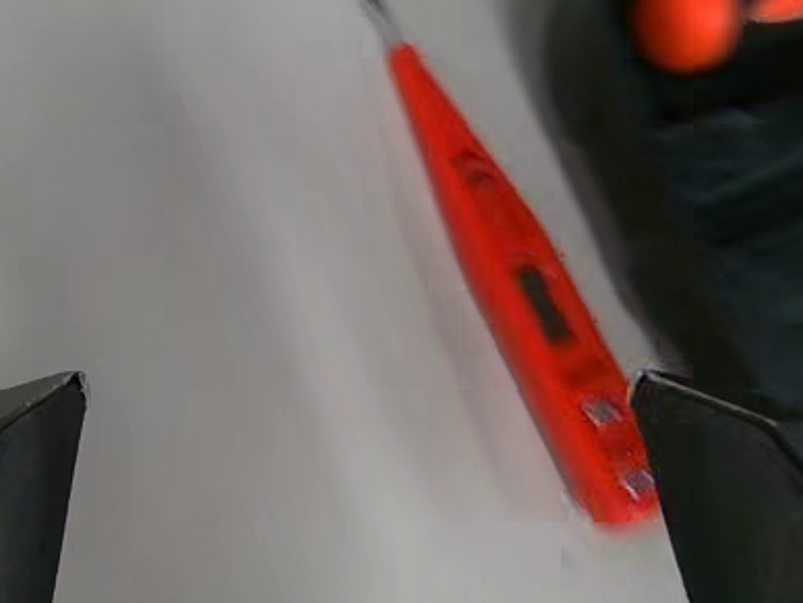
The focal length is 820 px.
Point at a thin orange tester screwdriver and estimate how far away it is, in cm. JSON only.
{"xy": [551, 345], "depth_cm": 15.5}
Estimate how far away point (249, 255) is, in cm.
15.7
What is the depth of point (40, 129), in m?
0.15
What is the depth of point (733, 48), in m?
0.16
